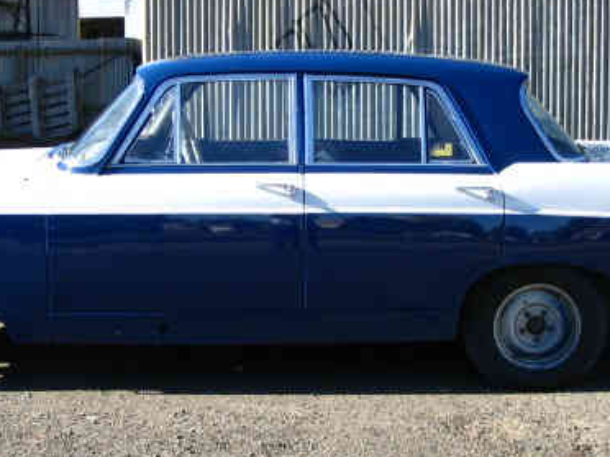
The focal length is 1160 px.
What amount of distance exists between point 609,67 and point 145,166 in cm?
1062

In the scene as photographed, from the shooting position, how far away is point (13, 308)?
5793 mm

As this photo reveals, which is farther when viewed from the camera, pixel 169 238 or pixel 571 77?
pixel 571 77

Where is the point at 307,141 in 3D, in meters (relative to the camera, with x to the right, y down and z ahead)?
(0.01, -0.44, 5.89)

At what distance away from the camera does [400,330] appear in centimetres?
590

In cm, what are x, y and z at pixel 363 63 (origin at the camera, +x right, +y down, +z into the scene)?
(30, -85, 600)

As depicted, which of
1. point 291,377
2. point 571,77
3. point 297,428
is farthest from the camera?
point 571,77

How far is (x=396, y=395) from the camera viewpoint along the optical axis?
590cm

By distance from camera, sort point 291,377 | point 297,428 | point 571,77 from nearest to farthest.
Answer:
point 297,428, point 291,377, point 571,77

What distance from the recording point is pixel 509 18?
1514 centimetres

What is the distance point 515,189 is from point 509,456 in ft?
4.85

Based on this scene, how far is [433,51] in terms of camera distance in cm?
1517

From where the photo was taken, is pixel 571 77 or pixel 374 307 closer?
pixel 374 307

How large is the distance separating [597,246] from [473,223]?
0.65 m

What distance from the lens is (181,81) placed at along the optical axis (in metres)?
5.89

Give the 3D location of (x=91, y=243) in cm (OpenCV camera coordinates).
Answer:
(-105, 7, 572)

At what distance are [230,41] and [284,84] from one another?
30.1 ft

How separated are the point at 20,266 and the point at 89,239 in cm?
37

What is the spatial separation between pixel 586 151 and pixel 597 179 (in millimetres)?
671

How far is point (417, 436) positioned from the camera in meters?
5.18

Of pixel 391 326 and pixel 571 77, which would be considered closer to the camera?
pixel 391 326

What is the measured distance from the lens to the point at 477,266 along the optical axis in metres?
5.81

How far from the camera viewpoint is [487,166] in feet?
19.3
